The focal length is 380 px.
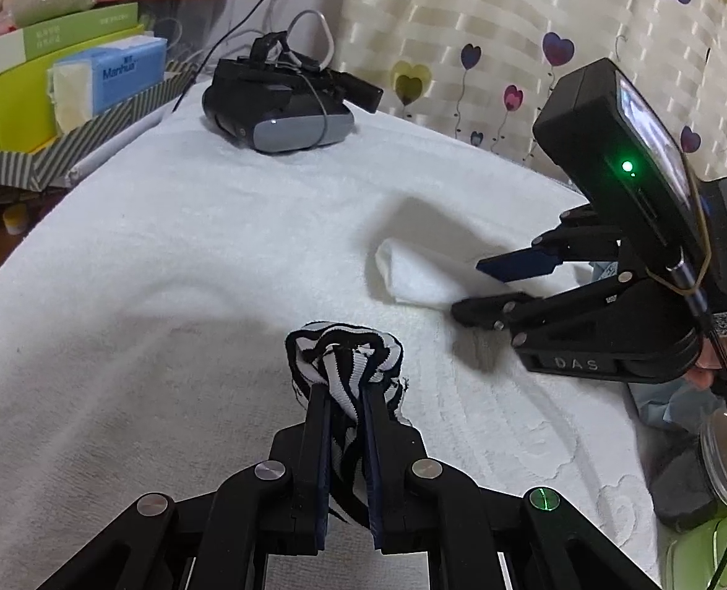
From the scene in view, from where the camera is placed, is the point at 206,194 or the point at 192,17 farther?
the point at 192,17

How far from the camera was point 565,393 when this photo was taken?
0.212 m

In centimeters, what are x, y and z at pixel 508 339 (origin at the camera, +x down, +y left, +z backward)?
(2.8, -9.4, -23.2)

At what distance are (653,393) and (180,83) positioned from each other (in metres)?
0.586

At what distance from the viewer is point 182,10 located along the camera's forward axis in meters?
0.435

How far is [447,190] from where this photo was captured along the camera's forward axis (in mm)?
355

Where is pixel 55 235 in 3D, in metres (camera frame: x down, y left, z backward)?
(-0.039, 0.197, -0.184)

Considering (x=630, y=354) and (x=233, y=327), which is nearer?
(x=630, y=354)

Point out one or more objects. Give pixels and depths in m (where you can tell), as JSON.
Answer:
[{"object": "heart-patterned curtain", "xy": [559, 0]}, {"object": "white sock", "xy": [417, 272], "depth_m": 0.213}, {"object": "white towel", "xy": [156, 278], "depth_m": 0.187}, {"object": "dark headset", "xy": [280, 117], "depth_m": 0.291}, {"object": "black-and-white striped sock", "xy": [343, 346], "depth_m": 0.122}, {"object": "glass jar", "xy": [714, 470]}]

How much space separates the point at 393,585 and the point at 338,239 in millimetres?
204

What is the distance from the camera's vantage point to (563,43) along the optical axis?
1.661ft

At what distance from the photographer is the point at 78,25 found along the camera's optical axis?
0.776ft

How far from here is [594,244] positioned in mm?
183

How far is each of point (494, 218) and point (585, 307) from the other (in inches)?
8.39

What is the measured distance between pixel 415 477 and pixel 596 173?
0.325 feet

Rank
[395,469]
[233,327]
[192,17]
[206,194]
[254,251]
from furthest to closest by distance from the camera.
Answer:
[192,17] > [206,194] > [254,251] > [233,327] > [395,469]

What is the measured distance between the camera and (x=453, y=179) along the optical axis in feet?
1.243

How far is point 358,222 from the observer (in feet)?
0.897
